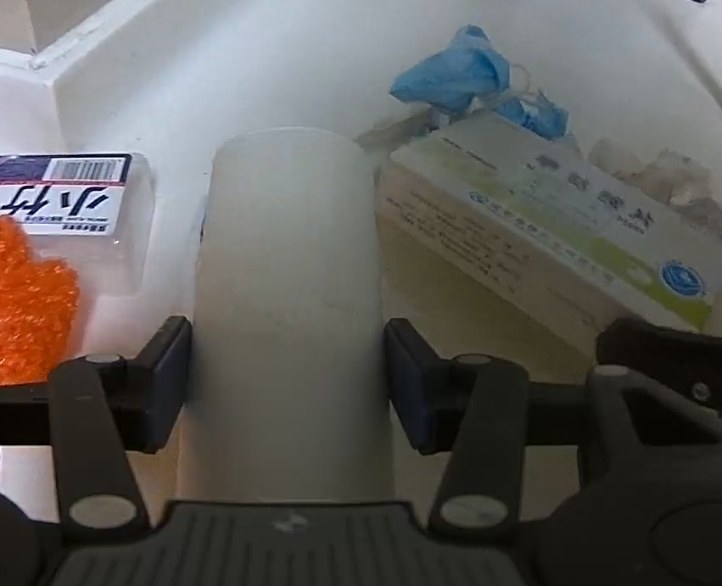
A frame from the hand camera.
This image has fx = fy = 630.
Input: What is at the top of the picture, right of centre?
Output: It's a crumpled piece of thin blue material.
Input: Can you see whether the spot at pixel (x=661, y=322) or the white cardboard tube at (x=289, y=286) is farther from the camera?
Output: spot at pixel (x=661, y=322)
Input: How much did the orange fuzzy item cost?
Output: The photo doesn't show its price, so I can't tell.
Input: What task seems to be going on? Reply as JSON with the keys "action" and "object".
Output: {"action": "grasping", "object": "white cylinder"}
